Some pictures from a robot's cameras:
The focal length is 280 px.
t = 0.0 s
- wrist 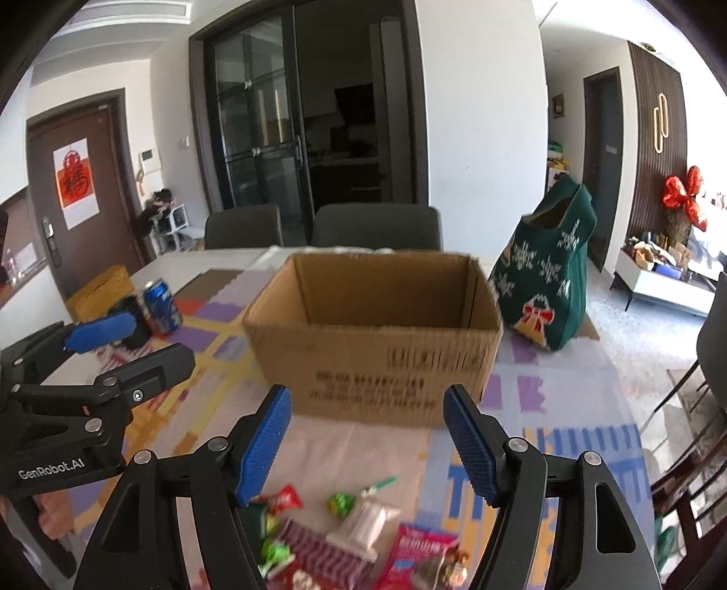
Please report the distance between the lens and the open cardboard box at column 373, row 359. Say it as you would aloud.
twenty-four centimetres
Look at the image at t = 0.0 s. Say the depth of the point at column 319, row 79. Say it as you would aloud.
two hundred sixty-one centimetres
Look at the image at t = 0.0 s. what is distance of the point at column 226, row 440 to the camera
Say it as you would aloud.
seven centimetres
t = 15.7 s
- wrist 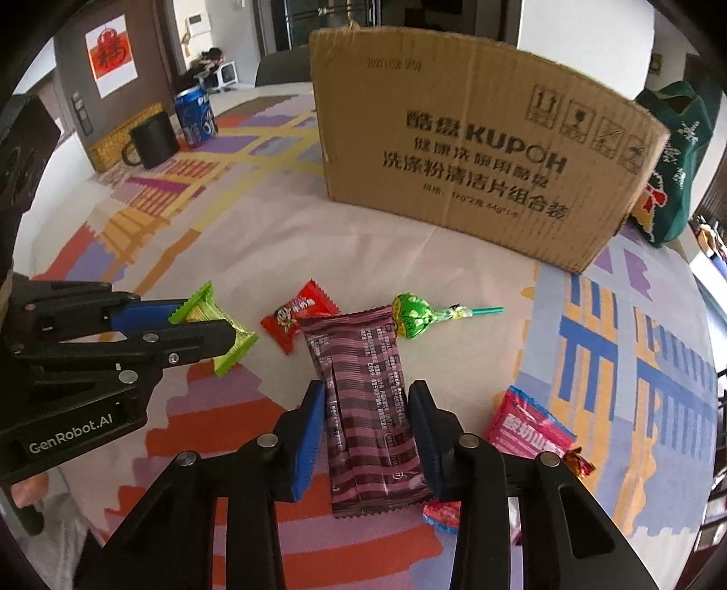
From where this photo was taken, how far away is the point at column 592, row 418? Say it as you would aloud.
thirteen centimetres
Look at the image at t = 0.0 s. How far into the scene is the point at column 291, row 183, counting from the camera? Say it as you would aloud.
one hundred fifty-nine centimetres
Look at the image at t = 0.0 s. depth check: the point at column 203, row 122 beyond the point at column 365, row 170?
nope
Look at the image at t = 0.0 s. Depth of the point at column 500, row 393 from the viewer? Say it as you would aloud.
thirty-two centimetres
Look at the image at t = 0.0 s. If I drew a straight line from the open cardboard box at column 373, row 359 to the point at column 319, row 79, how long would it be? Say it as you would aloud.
three hundred ninety-one centimetres
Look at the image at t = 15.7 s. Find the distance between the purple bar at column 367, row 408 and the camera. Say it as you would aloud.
eleven centimetres
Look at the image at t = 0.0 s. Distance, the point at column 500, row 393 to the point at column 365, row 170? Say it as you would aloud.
three hundred thirty-three centimetres
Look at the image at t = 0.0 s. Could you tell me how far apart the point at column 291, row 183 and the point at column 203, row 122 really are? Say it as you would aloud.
eighty-seven centimetres
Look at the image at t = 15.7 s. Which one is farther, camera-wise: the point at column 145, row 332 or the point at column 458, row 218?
the point at column 458, row 218
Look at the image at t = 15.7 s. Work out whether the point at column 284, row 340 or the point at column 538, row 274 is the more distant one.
the point at column 538, row 274
